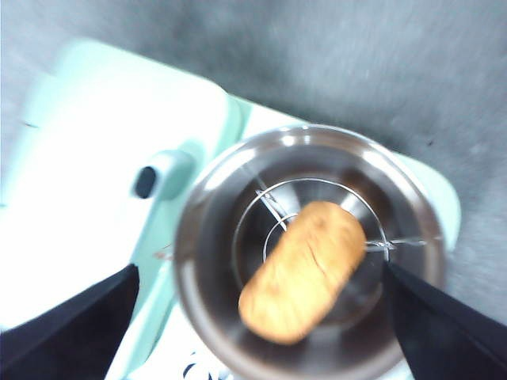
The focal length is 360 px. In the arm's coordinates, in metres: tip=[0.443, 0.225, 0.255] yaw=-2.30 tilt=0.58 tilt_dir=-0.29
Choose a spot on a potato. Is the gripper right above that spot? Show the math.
Potato: at (295, 288)
Going straight down, the gripper lands at: (298, 263)
Gap right in the image ≈ -0.003 m
Gap up in the image ≈ -0.013 m
Image right, in the arm's axes = (cos(yaw), sin(yaw)) = (cos(-2.30), sin(-2.30)) = (-0.666, -0.746)
Image up, in the arm's axes = (-sin(yaw), cos(yaw)) = (0.746, -0.666)
Move = gap right × image right + gap up × image up = -0.003 × (-0.666, -0.746) + (-0.013) × (0.746, -0.666) = (-0.008, 0.011) m
Target = tip + move = (0.443, 0.225) + (-0.008, 0.011) = (0.435, 0.236) m
Distance to move = √((-0.008)² + 0.011²) = 0.014 m
Lined up (within 0.02 m)? 0.014 < 0.02, so yes
